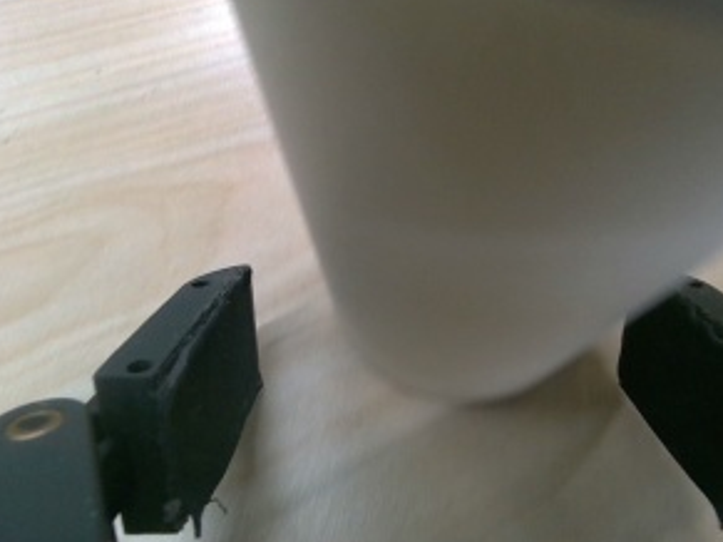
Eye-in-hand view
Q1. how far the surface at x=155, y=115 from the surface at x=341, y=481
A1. 11.0 cm

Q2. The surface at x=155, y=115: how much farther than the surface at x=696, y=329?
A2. 7.7 cm

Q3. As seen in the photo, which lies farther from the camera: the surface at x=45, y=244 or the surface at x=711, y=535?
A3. The surface at x=45, y=244

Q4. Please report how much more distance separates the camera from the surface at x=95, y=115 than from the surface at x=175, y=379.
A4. 8.5 cm

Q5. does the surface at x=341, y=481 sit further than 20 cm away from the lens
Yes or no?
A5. No

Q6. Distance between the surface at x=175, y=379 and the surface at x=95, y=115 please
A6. 11.4 cm

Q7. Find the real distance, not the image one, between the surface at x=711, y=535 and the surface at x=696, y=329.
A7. 4.8 cm

